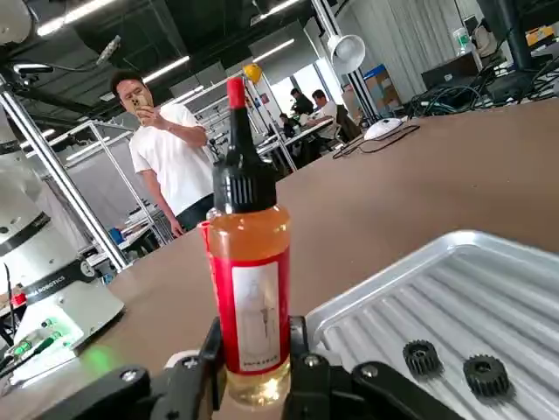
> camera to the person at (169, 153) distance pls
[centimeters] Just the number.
195.4
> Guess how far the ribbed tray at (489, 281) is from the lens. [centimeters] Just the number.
26.9
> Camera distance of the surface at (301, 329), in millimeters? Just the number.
135
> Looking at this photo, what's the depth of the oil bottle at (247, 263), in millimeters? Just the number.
114
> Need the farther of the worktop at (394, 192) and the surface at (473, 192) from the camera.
worktop at (394, 192)
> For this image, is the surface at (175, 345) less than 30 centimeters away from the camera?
No.
